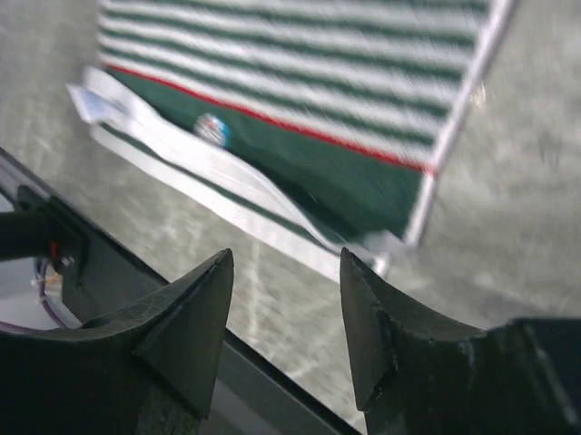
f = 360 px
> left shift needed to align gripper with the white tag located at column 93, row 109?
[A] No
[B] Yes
B
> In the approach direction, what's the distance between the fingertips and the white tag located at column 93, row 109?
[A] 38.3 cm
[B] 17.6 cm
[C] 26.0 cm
B
